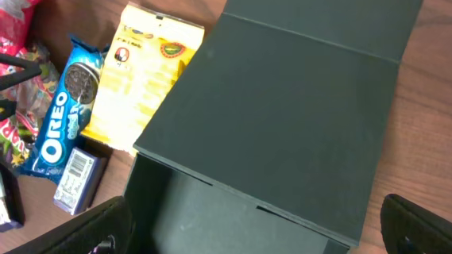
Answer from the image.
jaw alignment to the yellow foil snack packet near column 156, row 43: left: 11.0 cm and up: 3.1 cm
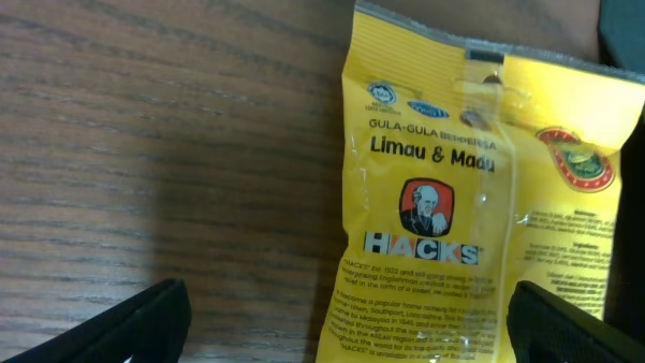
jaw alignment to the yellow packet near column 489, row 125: right: 4.9 cm and up: 3.6 cm
